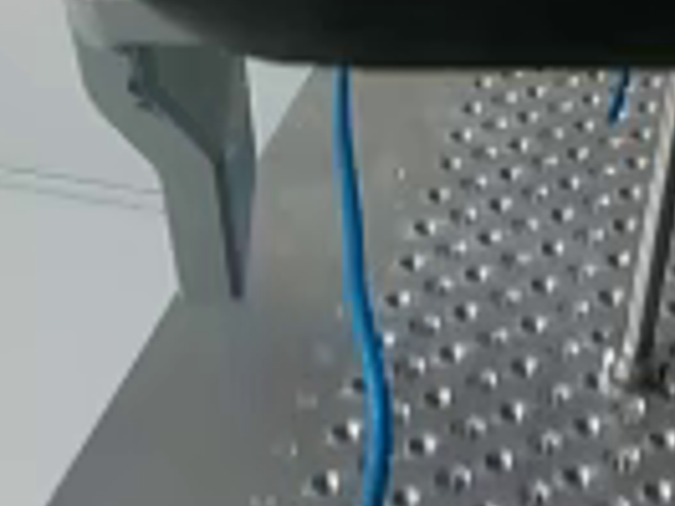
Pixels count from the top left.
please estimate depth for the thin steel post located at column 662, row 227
16 inches
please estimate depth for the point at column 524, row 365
17 inches
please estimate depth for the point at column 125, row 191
68 inches
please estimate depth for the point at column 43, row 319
61 inches
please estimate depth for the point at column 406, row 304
18 inches
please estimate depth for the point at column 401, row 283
18 inches
